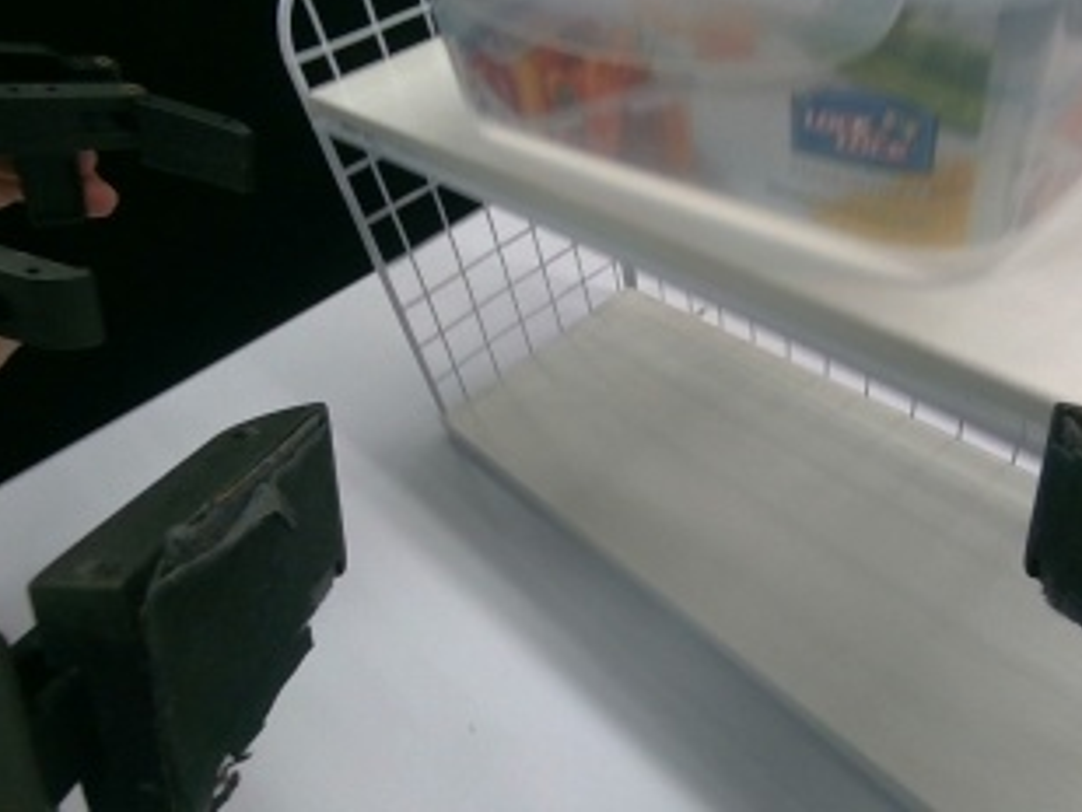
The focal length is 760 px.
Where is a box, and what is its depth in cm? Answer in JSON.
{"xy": [894, 103], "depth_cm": 13.7}
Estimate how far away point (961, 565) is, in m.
0.31
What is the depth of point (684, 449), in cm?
38.7
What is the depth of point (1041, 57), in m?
0.12
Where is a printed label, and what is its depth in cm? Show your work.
Location: (852, 127)
Endpoints: (793, 117), (935, 140)
Size in the image = √((935 - 793)² + (140 - 117)²) = 144 px
Physical size ≈ 2.8 cm
Distance = focal length × physical size / size in the image = 760 × 2.8 / 144 = 14.8 cm
